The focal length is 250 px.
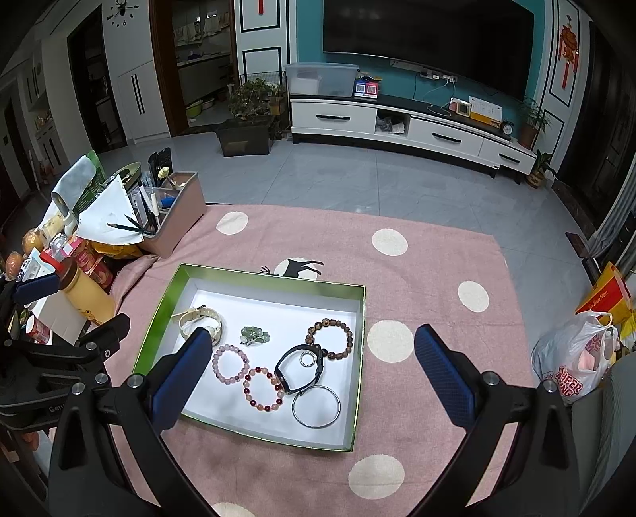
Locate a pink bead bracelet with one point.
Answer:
[231,363]

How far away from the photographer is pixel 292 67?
4.156 ft

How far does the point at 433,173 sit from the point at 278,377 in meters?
1.681

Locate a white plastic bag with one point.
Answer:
(576, 368)

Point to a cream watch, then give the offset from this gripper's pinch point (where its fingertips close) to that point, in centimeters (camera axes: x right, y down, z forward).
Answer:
(199, 316), offset (-17.9, 5.3, 21.2)

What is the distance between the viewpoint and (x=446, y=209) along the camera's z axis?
124.8cm

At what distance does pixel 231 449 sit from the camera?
0.230 metres

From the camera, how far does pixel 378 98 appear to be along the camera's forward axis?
1.437 m

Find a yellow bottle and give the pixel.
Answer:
[86,296]

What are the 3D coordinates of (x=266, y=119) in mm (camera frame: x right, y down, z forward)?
(-349, -1010, 1554)

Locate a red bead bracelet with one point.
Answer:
[264,389]

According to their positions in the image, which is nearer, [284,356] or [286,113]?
[284,356]

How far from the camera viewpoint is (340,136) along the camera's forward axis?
164.6 cm

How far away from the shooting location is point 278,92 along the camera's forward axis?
151.6 centimetres

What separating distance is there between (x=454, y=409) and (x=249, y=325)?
1.061 ft

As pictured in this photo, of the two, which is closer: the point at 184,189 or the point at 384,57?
the point at 184,189

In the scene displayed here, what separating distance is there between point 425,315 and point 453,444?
0.214 metres

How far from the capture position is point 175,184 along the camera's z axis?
42.9 centimetres

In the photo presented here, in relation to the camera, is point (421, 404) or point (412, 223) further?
point (412, 223)

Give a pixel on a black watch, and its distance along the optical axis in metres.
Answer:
[300,368], 0.310 metres

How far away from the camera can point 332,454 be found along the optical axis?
232mm

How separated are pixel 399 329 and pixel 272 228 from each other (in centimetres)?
30.6

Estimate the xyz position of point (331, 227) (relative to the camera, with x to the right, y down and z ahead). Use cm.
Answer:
(3.4, -6.1, 48.7)
